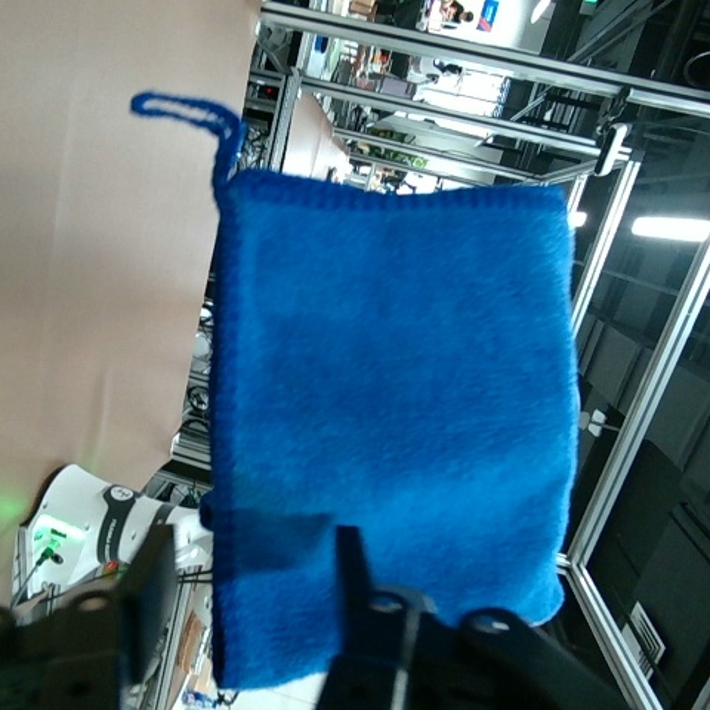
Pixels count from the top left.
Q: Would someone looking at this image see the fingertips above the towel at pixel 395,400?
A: no
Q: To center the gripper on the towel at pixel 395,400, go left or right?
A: right
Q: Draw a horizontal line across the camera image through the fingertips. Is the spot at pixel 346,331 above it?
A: yes
